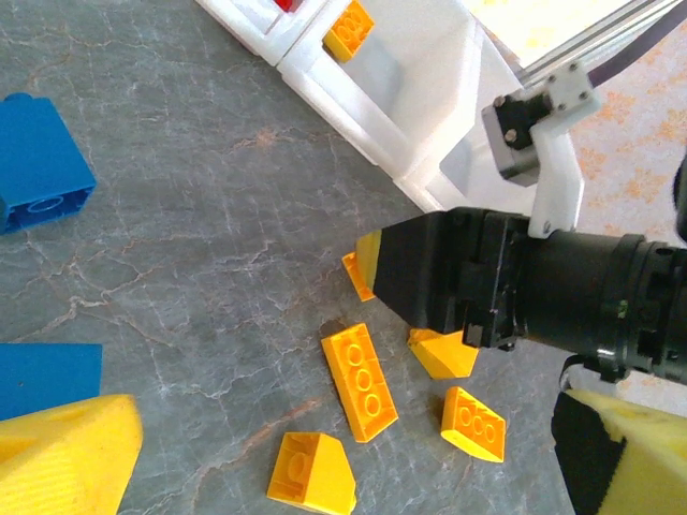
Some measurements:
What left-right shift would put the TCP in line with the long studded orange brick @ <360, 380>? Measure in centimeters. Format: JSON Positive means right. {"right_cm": 1.0}
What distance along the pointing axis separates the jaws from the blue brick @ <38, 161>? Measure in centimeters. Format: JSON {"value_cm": 8.4}
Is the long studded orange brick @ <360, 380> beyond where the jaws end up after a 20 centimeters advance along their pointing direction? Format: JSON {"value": false}
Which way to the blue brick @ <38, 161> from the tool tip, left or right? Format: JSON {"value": "left"}
